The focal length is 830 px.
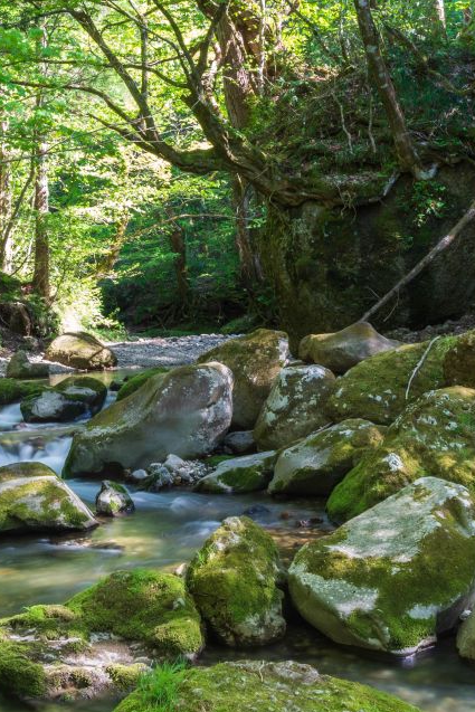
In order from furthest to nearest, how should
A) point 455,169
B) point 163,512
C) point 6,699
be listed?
point 455,169 > point 163,512 > point 6,699

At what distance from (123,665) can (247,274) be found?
13.5 metres

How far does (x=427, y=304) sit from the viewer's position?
12.4 meters

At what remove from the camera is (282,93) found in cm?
1420

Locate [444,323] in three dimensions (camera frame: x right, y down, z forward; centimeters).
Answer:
(305, -50, 1247)

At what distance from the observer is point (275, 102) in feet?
46.2

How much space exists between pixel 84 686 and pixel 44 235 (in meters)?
17.9

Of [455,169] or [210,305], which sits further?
[210,305]

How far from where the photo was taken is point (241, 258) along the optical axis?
17.1 metres

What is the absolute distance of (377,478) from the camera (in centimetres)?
618

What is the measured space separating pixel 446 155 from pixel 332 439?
6509 millimetres

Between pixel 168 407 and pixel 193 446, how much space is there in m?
0.50

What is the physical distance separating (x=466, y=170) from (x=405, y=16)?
3026mm

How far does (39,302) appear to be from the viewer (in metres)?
21.4

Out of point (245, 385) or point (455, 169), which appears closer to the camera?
point (245, 385)

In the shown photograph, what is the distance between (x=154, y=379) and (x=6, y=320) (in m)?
12.5

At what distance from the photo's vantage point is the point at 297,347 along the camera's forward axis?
12.9m

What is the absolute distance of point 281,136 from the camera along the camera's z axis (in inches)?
545

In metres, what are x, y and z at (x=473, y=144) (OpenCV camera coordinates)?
(3.52, -3.17, 12.40)

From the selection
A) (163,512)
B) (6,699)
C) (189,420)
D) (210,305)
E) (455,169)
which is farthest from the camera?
(210,305)

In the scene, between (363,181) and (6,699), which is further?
(363,181)

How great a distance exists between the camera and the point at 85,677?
4.11m

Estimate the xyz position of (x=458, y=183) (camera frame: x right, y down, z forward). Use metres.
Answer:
(3.30, -2.58, 12.42)
